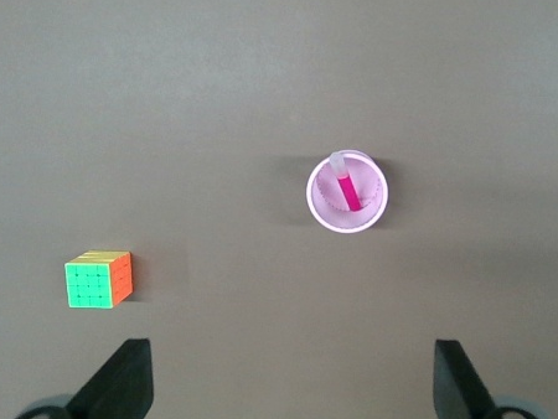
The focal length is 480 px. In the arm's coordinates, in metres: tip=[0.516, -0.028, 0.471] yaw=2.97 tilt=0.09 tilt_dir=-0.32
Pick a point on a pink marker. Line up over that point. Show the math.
Pink marker: at (337, 161)
Going straight down, the gripper lands at: (348, 210)
Error right in the image ≈ -0.006 m
Error up in the image ≈ 0.065 m
Image right, in the arm's axes = (cos(yaw), sin(yaw)) = (cos(2.97), sin(2.97)) = (-0.985, 0.171)
Image up, in the arm's axes = (-sin(yaw), cos(yaw)) = (-0.171, -0.985)
Move = error right × image right + error up × image up = -0.006 × (-0.985, 0.171) + 0.065 × (-0.171, -0.985) = (-0.005, -0.065) m
Goal = tip + move = (0.516, -0.028) + (-0.005, -0.065) = (0.511, -0.093) m
Length of the move = √((-0.005)² + (-0.065)²) = 0.065 m
Lined up before moving (within 0.02 m)? 0.065 ≥ 0.02, so no
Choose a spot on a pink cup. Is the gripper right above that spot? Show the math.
Pink cup: at (326, 211)
Going straight down, the gripper lands at: (348, 210)
Error right in the image ≈ -0.025 m
Error up in the image ≈ 0.004 m
Image right, in the arm's axes = (cos(yaw), sin(yaw)) = (cos(2.97), sin(2.97)) = (-0.985, 0.171)
Image up, in the arm's axes = (-sin(yaw), cos(yaw)) = (-0.171, -0.985)
Move = error right × image right + error up × image up = -0.025 × (-0.985, 0.171) + 0.004 × (-0.171, -0.985) = (0.024, -0.008) m
Goal = tip + move = (0.516, -0.028) + (0.024, -0.008) = (0.540, -0.036) m
Length of the move = √(0.024² + (-0.008)²) = 0.025 m
Lined up (within 0.02 m)? 0.025 ≥ 0.02, so no
